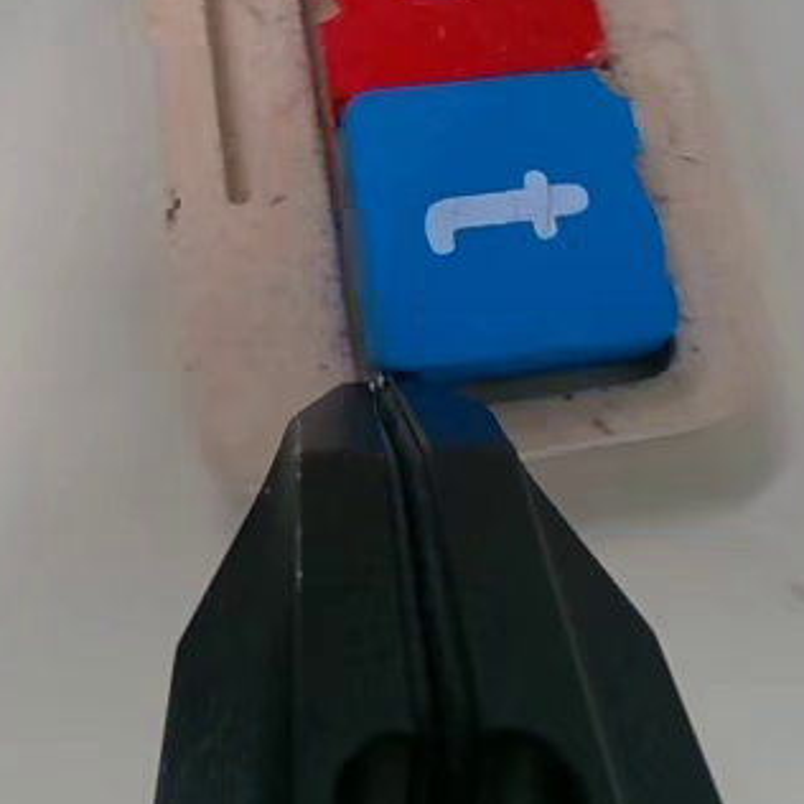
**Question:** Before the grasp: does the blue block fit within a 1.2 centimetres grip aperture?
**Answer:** no

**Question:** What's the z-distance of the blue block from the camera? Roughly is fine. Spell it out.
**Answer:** ten centimetres

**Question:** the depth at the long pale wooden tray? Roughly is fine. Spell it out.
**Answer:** eleven centimetres

